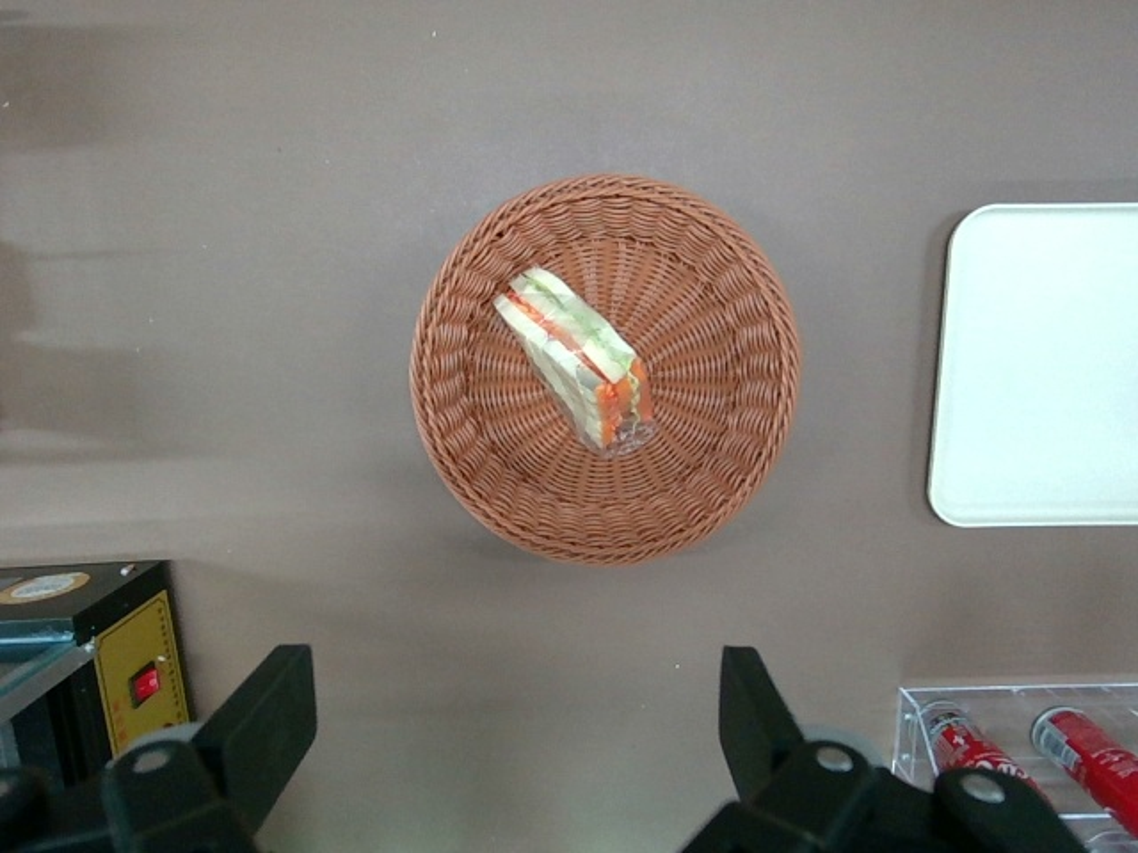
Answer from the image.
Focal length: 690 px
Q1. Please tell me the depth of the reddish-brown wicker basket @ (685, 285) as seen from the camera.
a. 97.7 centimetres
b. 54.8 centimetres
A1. b

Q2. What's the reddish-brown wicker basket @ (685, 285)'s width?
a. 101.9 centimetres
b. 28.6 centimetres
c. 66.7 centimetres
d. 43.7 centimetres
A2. b

